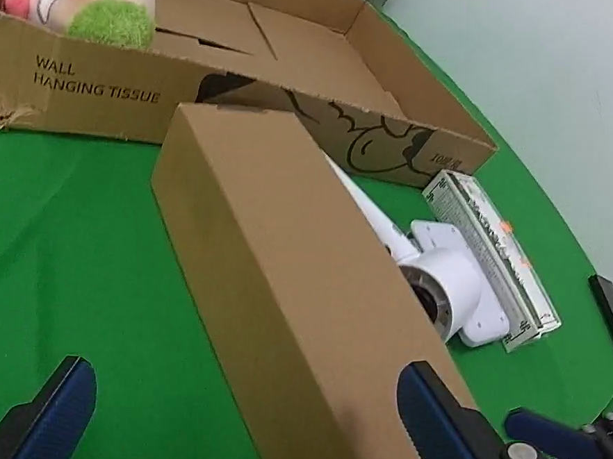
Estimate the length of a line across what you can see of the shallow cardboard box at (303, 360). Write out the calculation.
Physical span: about 9.6 cm
Edge pixels: (234, 394), (419, 304)
Span in the image = sqrt((419 - 234)^2 + (394 - 304)^2) = 206 px
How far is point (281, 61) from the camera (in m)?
0.450
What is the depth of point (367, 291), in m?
0.184
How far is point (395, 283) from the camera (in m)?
0.194
